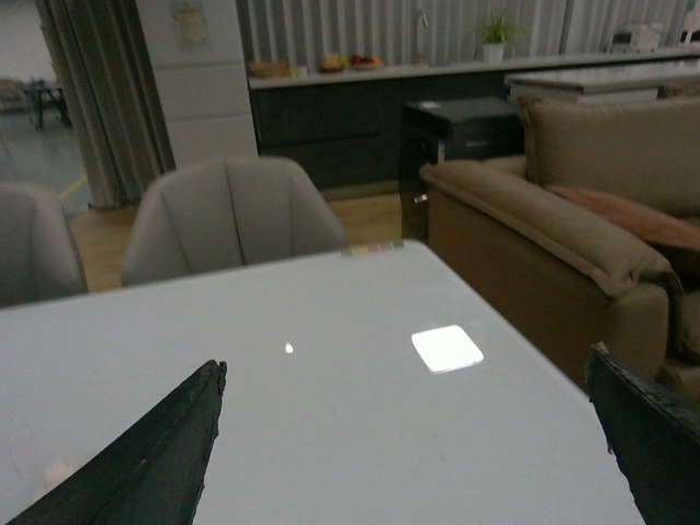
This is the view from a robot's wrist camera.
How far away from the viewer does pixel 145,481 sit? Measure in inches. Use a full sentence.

The range from the camera to pixel 145,481 is 2.7 inches.

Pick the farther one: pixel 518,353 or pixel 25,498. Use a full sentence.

Of pixel 518,353 and pixel 25,498, the one with the larger depth is pixel 518,353.

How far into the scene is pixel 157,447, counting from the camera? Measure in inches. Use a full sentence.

The depth of pixel 157,447 is 2.9 inches.

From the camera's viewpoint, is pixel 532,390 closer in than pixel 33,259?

yes

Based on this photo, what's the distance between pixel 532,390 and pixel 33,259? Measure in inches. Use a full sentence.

Pixel 33,259 lies at a distance from pixel 532,390 of about 35.9 inches.

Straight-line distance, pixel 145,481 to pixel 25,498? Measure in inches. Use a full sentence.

The distance of pixel 145,481 from pixel 25,498 is about 19.7 inches.

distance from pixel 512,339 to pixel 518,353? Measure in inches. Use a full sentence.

Pixel 512,339 and pixel 518,353 sit about 1.4 inches from each other.

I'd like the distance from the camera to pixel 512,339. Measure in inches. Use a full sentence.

From the lens, pixel 512,339 is about 25.0 inches away.

